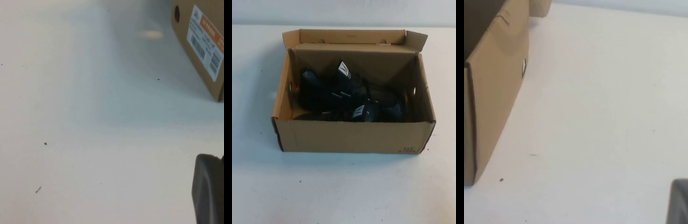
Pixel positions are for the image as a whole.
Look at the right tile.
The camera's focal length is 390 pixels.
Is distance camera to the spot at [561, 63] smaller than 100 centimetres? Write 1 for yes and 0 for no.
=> 1
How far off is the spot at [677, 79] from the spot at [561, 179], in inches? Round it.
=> About 10 inches.
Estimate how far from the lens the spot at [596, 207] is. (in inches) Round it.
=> About 13 inches.
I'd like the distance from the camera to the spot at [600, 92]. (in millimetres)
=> About 496 millimetres.
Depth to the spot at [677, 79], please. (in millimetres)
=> About 545 millimetres.
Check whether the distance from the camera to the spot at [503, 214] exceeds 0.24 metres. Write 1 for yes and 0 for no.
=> 1
